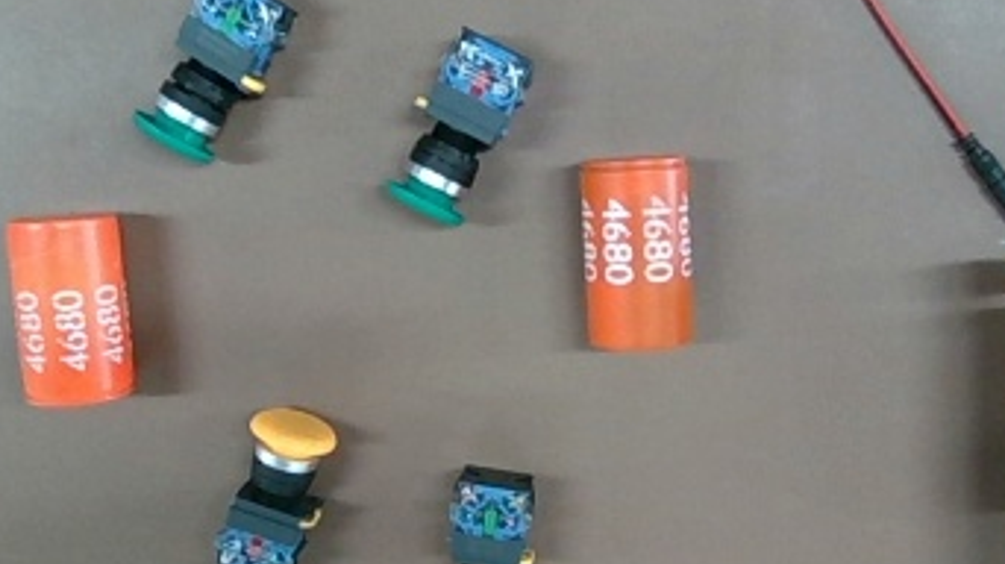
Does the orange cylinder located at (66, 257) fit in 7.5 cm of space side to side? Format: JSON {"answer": true}
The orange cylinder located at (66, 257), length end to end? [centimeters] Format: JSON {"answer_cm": 7.9}
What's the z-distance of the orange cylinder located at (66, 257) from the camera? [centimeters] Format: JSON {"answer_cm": 48.3}
